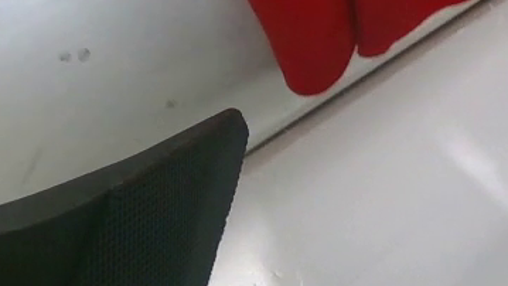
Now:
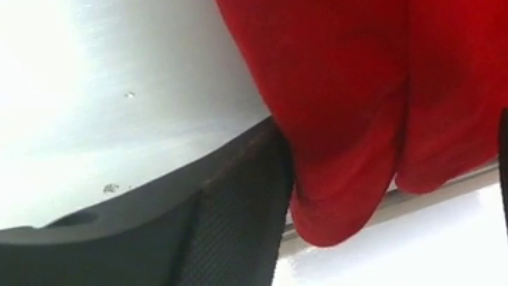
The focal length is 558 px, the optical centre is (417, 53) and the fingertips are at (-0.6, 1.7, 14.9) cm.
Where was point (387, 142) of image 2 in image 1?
[342, 16]
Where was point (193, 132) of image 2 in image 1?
[219, 45]
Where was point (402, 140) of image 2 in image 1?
[354, 17]
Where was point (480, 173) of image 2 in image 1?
[420, 40]
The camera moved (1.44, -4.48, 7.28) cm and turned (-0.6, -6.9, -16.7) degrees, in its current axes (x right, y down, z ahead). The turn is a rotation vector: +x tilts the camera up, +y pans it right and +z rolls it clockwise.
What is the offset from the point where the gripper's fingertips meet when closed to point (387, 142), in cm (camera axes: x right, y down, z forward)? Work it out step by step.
Same point in image 1: (342, 16)
Lens distortion: small
With the camera's turn undone = (342, 16) rotated by (0.6, 6.9, 16.7) degrees = (423, 0)
Shift in y = 0 - 142 = -142 px
Pixels from centre = 0 - 53 = -53 px
Depth = (focal length · move down - pixels from centre · move ahead) / shift = (558 · (-4.48) - (-53) · 7.28) / (-142) = (-2499.84 - (-385.84)) / (-142) = -2114 / (-142) = 14.9 cm
Right of the camera = (x - centre x) · depth / focal length = (387 - 417) · 14.9 / 558 = -0.8 cm
Down from the camera = (y - centre y) · depth / focal length = (142 - 53) · 14.9 / 558 = 2.4 cm
From the fingertips = (right, down, depth) - fingertips = (-0.8, 2.4, 14.9) - (-0.6, 1.7, 14.9) = (-0.2, 0.7, 0.0) cm
Would the fingertips close on that exact spot? yes
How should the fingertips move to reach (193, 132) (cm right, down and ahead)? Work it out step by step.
Same point in image 1: (219, 45)
Lens distortion: small
With the camera's turn undone = (219, 45) rotated by (0.6, 6.9, 16.7) degrees = (302, -6)
Shift in y = -6 - 132 = -138 px
Pixels from centre = -6 - 53 = -59 px
Depth = (focal length · move down - pixels from centre · move ahead) / shift = (558 · (-4.48) - (-59) · 7.28) / (-138) = (-2499.84 - (-429.52)) / (-138) = -2070.32 / (-138) = 15.0 cm
Right of the camera = (x - centre x) · depth / focal length = (193 - 417) · 15.0 / 558 = -6.0 cm
Down from the camera = (y - centre y) · depth / focal length = (132 - 53) · 15.0 / 558 = 2.1 cm
From the fingertips = (right, down, depth) - fingertips = (-6.0, 2.1, 15.0) - (-0.6, 1.7, 14.9) = (-5.4, 0.4, 0.1) cm
Would the fingertips close on that exact spot? no
